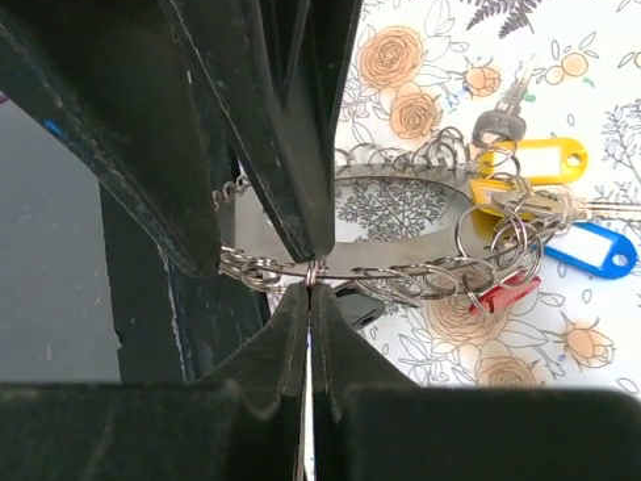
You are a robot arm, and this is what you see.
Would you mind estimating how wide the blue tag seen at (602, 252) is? 21mm
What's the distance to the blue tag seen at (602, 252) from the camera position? 224mm.
